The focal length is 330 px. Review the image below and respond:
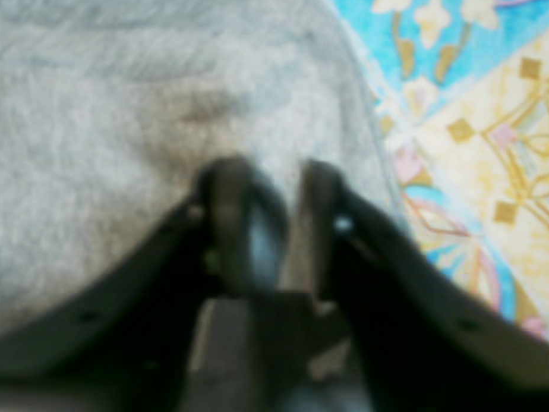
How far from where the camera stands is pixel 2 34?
4.37 inches

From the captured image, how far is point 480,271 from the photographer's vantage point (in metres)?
0.115

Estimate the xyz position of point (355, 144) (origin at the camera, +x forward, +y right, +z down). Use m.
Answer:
(0.109, 0.027, -0.020)

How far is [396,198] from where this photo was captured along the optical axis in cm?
11.7

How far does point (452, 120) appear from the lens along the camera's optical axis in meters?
0.118

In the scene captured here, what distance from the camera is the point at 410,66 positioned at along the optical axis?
0.119 meters

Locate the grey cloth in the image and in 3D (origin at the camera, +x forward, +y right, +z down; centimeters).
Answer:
[43,108], at (11.1, -7.9, -3.3)

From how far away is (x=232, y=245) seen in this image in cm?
8.9

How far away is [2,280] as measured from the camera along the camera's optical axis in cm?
11.0

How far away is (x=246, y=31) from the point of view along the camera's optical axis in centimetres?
11.0

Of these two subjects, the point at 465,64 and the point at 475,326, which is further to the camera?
the point at 465,64

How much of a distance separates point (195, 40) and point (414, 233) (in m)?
0.101

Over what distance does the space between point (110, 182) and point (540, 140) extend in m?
0.152

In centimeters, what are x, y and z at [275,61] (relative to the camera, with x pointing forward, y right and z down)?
(10.8, 0.1, -4.8)

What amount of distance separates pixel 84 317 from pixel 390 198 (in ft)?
0.321

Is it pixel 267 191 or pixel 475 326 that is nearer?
pixel 475 326

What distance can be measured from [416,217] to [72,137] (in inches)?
4.85
